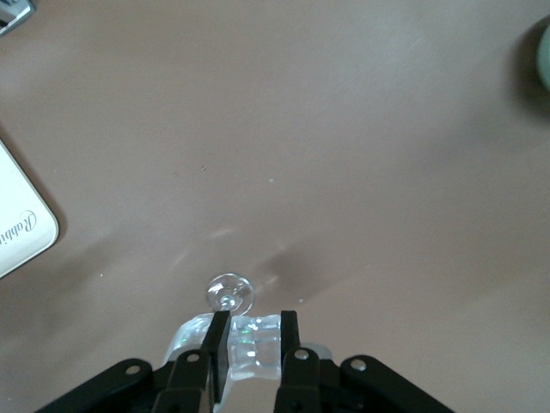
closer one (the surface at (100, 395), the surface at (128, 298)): the surface at (100, 395)
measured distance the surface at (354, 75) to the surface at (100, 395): 430 mm
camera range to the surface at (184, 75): 438 mm
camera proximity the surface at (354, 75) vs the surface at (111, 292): the surface at (354, 75)
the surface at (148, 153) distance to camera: 460 mm
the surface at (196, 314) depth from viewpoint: 501 mm
